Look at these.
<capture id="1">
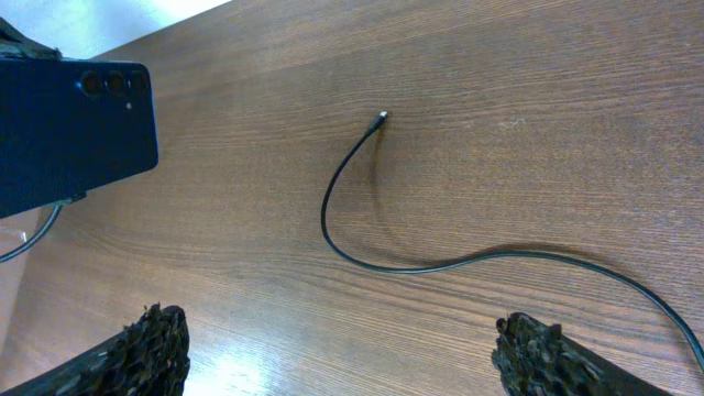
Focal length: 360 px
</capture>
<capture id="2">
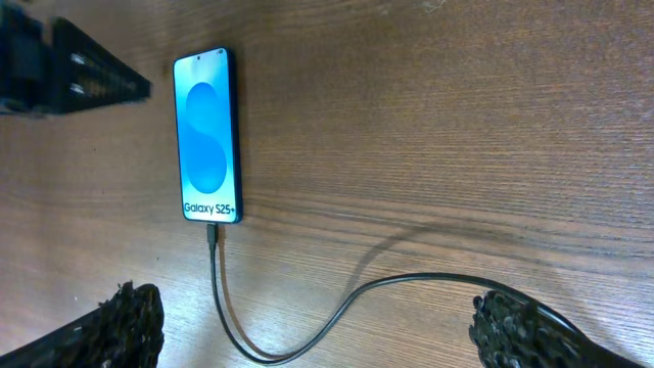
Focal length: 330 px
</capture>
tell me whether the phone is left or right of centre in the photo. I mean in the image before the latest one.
Left.
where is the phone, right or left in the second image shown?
Left.
